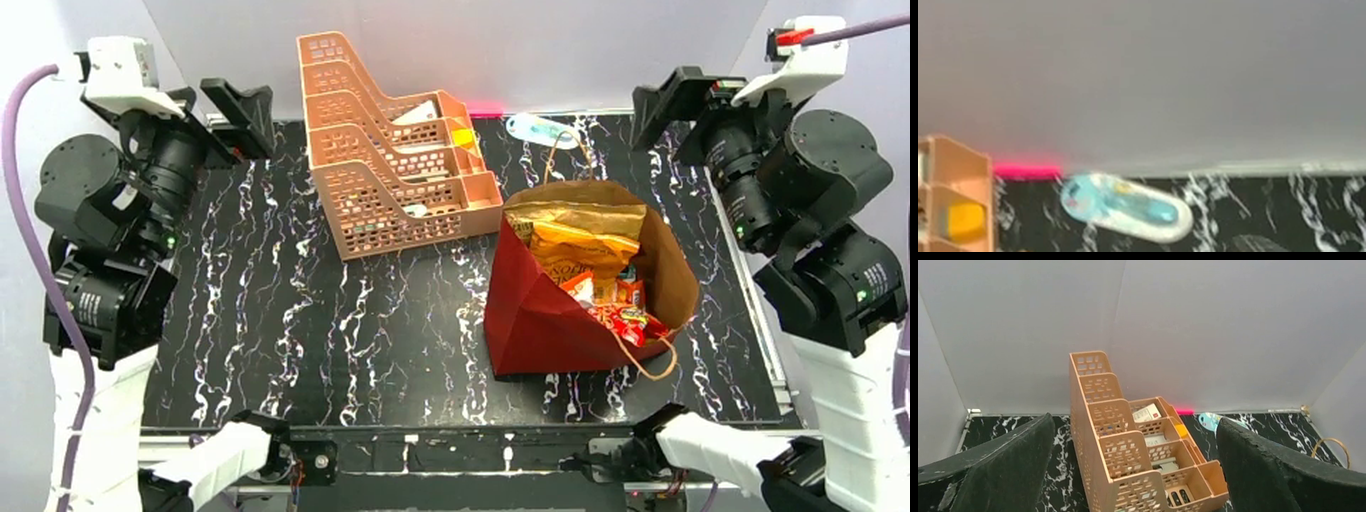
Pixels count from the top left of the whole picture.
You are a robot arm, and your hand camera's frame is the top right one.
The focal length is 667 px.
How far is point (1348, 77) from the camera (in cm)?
75.8
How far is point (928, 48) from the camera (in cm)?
78.1
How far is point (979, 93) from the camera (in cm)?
82.4
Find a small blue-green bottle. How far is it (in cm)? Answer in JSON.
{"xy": [1124, 205], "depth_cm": 82.7}
